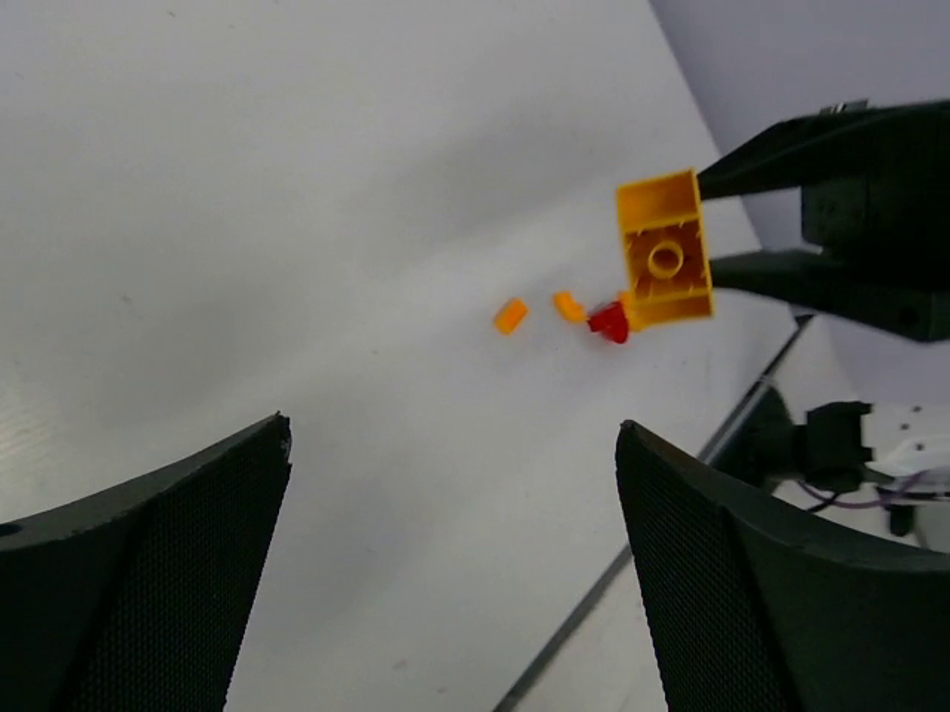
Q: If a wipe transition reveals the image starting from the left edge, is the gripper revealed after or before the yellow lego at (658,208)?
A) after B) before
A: B) before
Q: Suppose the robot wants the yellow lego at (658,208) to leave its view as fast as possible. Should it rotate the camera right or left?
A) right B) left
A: B) left
